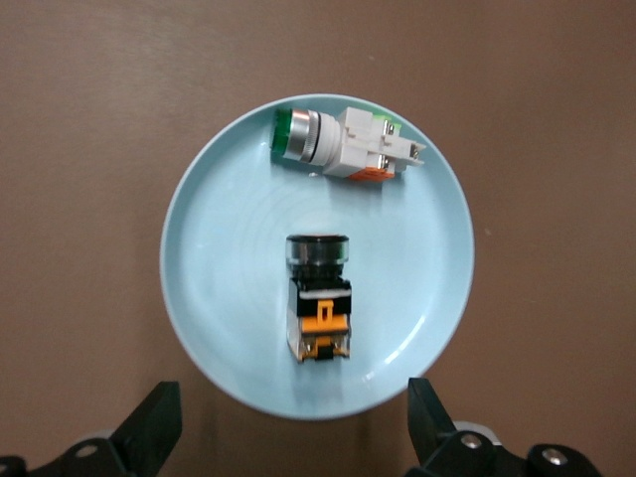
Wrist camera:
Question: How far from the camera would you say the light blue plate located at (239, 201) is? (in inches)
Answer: 8.6 in

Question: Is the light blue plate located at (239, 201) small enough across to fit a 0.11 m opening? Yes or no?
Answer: no

